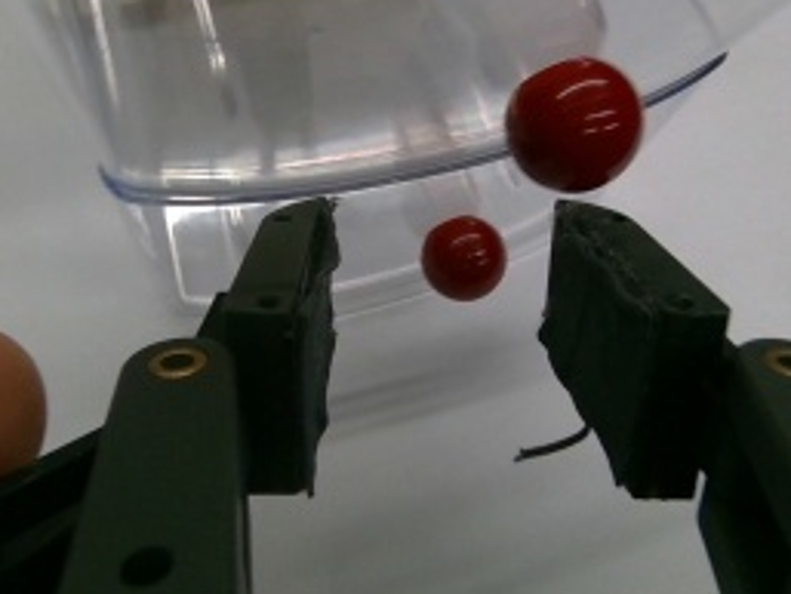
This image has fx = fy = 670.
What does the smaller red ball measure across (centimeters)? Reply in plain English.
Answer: Just about 1.7 centimetres.
